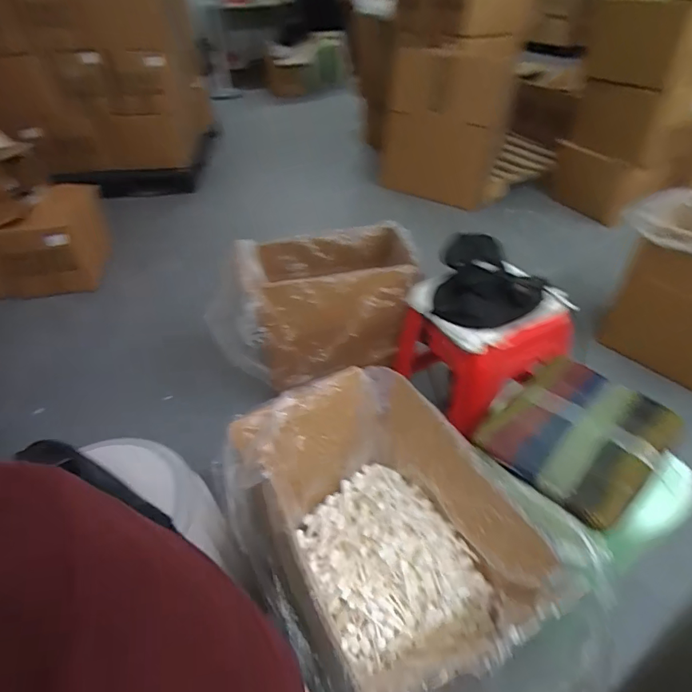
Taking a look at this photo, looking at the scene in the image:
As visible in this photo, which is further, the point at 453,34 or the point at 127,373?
the point at 453,34

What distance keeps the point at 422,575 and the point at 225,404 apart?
4.516ft

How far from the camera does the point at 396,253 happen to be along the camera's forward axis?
1.402 meters

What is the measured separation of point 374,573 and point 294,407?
14.44 inches

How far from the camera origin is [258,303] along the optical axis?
116.9cm

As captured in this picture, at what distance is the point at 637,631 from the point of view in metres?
0.918

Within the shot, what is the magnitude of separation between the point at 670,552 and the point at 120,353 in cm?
205.8

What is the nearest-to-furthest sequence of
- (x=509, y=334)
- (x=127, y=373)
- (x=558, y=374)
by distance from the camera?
(x=558, y=374) → (x=509, y=334) → (x=127, y=373)

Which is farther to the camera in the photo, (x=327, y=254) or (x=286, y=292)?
(x=327, y=254)

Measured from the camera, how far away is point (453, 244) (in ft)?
3.649

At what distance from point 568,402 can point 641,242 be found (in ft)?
3.504

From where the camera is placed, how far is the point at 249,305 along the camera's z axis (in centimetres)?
117.4

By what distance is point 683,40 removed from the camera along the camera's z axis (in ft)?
6.208

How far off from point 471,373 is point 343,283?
405mm

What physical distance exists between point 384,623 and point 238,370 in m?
1.364

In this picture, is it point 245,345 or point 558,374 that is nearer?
point 558,374

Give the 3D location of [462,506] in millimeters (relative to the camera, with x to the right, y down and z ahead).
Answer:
(202, 277, 780)

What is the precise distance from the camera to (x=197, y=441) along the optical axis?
6.704 ft

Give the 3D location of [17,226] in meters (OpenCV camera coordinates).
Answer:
(-1.326, -0.483, 1.823)

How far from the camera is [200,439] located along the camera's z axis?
80.19 inches

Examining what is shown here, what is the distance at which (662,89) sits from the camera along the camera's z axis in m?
2.063

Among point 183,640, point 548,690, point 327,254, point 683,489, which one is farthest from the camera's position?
point 327,254

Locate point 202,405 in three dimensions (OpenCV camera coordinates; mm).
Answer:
(-652, 268, 2049)
